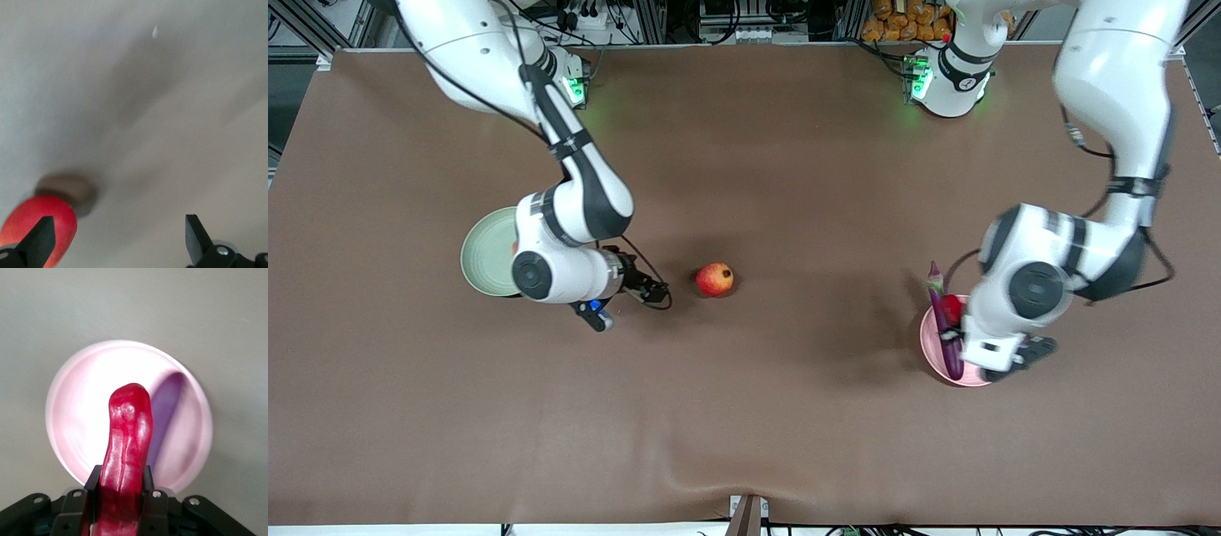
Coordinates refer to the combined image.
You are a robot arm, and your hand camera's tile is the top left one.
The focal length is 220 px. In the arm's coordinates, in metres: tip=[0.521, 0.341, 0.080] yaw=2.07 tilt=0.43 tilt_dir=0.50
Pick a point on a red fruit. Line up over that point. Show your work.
Red fruit: pixel (58, 213)
Where the gripper would land: (123, 154)
Gap right in the image: about -0.070 m
Gap up in the image: about -0.051 m
Image right, in the arm's axes = (cos(yaw), sin(yaw)) = (cos(2.07), sin(2.07)) = (-0.479, 0.878)
Image up, in the arm's axes = (-sin(yaw), cos(yaw)) = (-0.878, -0.479)
Move = gap right * image right + gap up * image up = -0.070 * (-0.479, 0.878) + (-0.051) * (-0.878, -0.479) = (0.078, -0.037) m
Target = tip + move = (0.521, 0.341) + (0.078, -0.037) = (0.599, 0.304) m
Distance to move = sqrt(0.078^2 + (-0.037)^2) = 0.086 m
Lined up before moving (within 0.02 m)? 0.086 >= 0.02, so no
